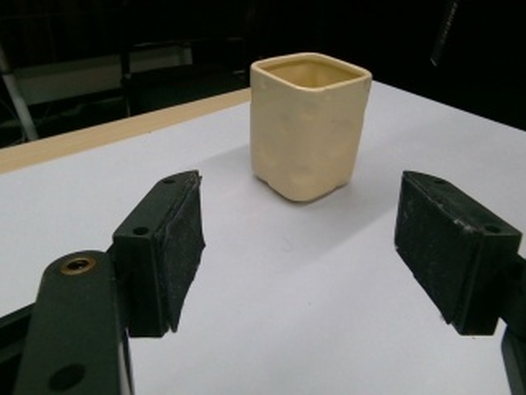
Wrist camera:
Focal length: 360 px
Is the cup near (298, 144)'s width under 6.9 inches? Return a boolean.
true

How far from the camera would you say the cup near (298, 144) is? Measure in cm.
28.6 centimetres

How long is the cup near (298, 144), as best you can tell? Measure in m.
0.138 metres

